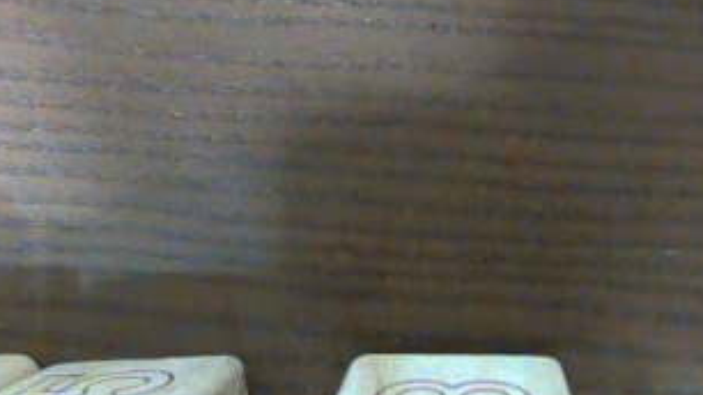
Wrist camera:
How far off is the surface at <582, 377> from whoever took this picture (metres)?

Approx. 0.106 metres.

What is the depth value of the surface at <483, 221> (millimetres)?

Approx. 107 millimetres.

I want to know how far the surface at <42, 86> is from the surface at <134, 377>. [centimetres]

Approx. 4.4 centimetres.

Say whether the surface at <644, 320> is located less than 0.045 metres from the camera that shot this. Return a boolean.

False

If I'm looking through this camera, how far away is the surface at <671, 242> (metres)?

Approx. 0.104 metres.

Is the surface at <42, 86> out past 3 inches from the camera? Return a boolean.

True

